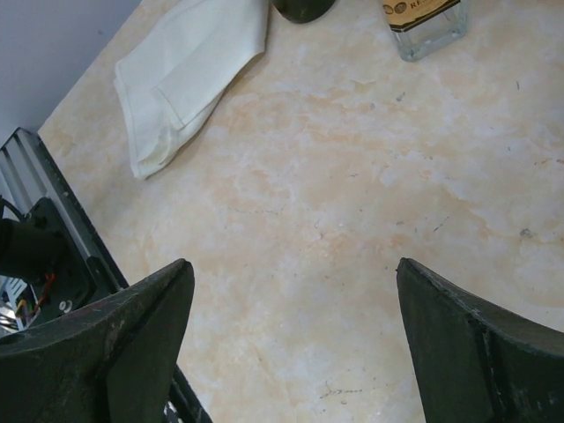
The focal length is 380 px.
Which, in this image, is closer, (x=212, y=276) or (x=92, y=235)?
(x=212, y=276)

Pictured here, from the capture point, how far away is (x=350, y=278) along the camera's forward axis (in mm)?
295

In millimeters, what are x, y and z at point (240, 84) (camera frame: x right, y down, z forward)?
(-47, -145, 438)

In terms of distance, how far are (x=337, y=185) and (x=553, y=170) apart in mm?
161

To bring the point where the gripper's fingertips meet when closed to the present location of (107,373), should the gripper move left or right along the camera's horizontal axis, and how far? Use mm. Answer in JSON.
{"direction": "left", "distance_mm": 43}

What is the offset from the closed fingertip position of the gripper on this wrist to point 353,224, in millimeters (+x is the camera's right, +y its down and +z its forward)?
(54, -11, 161)

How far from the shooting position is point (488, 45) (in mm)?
305

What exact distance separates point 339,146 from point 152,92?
0.26 m

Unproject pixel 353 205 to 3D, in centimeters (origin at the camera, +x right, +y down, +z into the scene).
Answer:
(6.0, -0.5, 31.5)

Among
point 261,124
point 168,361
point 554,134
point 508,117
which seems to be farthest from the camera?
point 261,124

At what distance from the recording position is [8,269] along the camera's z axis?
1.391ft

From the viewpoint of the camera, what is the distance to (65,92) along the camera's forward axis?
2.212ft

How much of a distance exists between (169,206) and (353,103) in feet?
0.73

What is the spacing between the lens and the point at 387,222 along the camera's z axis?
0.29 metres

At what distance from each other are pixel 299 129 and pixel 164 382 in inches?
11.47

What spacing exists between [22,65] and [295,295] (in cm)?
59.3

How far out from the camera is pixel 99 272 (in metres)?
0.44

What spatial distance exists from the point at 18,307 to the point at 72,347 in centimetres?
51.1

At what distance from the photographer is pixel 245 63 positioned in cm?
42.2

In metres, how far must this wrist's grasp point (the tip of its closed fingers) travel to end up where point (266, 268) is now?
0.19

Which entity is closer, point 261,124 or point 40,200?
point 261,124

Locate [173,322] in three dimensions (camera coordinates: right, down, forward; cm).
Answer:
(-3.5, 3.6, 12.6)

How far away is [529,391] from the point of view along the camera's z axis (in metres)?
0.06

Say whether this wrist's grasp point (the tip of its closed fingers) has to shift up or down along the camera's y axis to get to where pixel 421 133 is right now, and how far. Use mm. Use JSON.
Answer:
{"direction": "up", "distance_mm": 86}

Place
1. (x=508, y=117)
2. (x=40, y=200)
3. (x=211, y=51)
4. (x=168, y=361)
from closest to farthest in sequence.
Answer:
(x=168, y=361) → (x=508, y=117) → (x=211, y=51) → (x=40, y=200)

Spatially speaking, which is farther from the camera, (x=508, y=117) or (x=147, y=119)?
(x=147, y=119)

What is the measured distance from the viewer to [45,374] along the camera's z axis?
0.06 m
